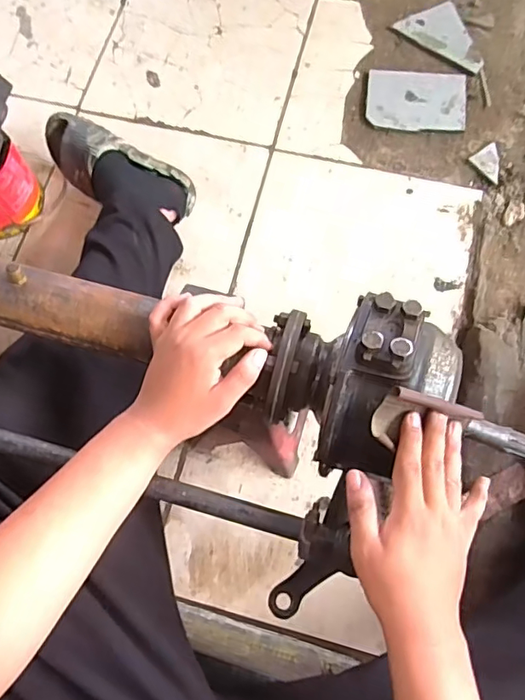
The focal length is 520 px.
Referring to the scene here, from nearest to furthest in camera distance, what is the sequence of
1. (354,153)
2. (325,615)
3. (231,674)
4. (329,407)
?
(329,407), (231,674), (325,615), (354,153)

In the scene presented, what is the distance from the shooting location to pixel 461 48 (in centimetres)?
102.2

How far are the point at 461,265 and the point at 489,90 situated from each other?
0.386 meters

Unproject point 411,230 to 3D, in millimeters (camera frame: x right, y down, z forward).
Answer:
(265, -212, 922)

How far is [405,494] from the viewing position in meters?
0.428

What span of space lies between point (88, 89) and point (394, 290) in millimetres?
730

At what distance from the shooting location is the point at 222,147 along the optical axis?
99.4cm

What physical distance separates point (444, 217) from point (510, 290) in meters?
0.173

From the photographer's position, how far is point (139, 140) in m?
0.992

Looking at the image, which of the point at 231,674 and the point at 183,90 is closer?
the point at 231,674

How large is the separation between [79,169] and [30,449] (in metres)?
0.562

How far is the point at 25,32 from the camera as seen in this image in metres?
1.086

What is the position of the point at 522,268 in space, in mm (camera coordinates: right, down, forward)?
(452, -142, 899)

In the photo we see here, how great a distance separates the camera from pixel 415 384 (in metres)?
0.462

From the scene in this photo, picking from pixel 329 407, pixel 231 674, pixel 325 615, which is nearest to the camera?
pixel 329 407

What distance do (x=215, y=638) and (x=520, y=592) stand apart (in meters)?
0.401

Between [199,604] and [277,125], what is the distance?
856 mm

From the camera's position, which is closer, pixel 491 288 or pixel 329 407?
pixel 329 407

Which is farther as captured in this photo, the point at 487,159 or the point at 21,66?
the point at 21,66

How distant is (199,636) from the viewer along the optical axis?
0.629 metres

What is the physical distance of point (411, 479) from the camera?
0.434 meters

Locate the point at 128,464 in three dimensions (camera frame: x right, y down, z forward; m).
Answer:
(-0.120, 0.102, 0.463)

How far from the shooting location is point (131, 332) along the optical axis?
1.793ft
